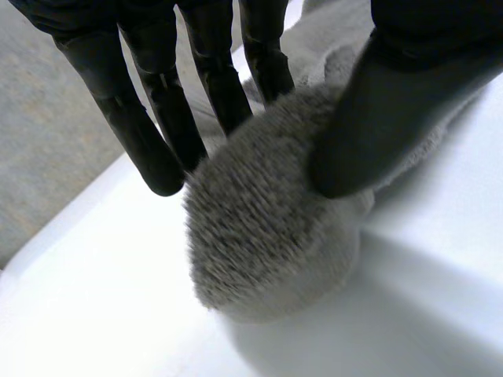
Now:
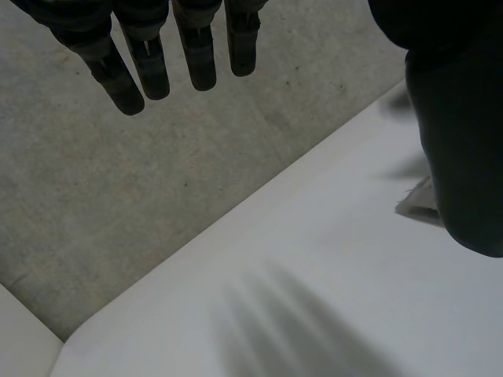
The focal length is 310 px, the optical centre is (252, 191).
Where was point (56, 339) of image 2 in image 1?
out of view
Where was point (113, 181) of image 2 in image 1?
[16, 98]
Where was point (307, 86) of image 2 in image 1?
out of view
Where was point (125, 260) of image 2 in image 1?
[51, 183]
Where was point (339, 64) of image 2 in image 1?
out of view
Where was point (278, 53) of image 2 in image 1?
out of view
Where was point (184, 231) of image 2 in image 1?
[110, 148]
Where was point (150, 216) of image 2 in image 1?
[69, 135]
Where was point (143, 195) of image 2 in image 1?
[56, 113]
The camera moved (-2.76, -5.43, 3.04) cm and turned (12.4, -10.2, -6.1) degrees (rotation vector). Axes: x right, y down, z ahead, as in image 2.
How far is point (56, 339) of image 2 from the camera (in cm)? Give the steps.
Match in image 1: out of view, so can't triangulate
Estimated depth ≈ 55.2 cm
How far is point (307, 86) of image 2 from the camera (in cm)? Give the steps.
Match in image 1: out of view, so can't triangulate
Estimated depth ≈ 69.0 cm
